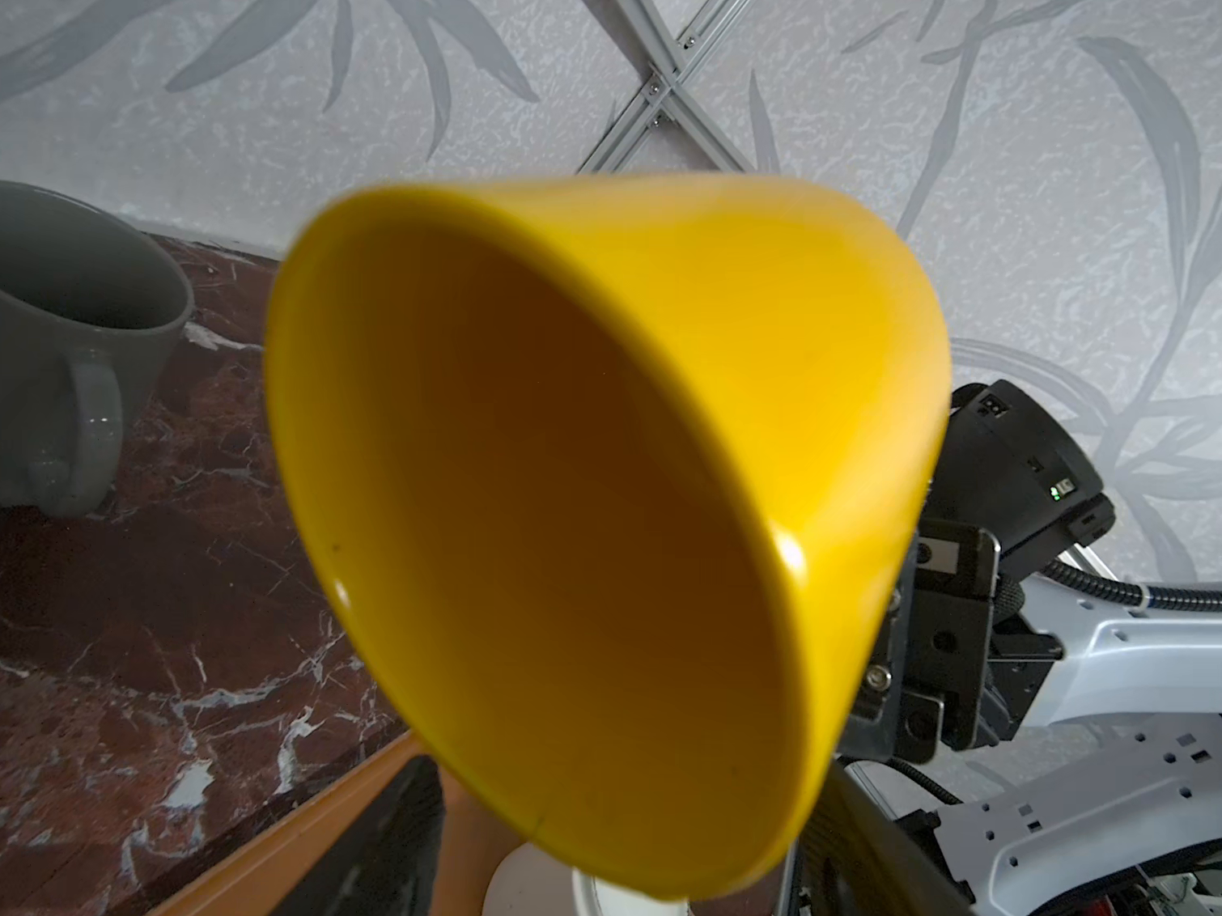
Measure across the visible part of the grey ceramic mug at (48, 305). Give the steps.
Real size ≈ 13.4 cm
Endpoints: (10, 504), (69, 198)
Apparent size = √((69 − 10)² + (504 − 198)²) = 312 px
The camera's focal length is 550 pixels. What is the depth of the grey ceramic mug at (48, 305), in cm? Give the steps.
Depth = focal length × real size / apparent size = 550 × 13.4 / 312 = 23.6 cm
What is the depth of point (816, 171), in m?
0.68
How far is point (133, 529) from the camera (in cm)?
28.9
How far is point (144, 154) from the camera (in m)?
0.42
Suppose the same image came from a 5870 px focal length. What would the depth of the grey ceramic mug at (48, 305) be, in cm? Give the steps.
Depth = focal length × real size / apparent size = 5870 × 13.4 / 312 = 252.1 cm
